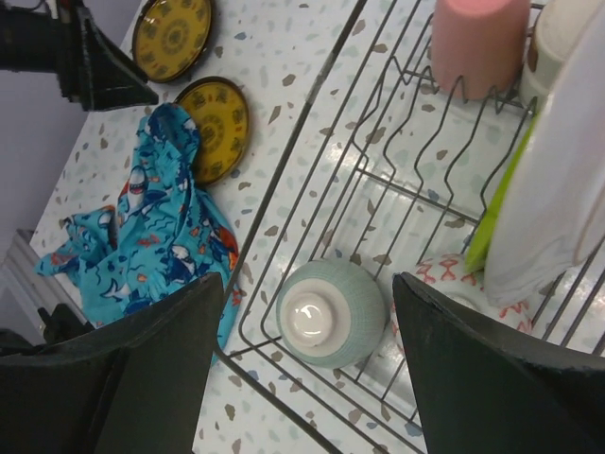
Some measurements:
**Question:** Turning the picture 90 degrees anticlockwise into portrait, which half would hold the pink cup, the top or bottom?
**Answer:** Top.

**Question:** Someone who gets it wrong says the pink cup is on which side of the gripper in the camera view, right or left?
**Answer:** Left.

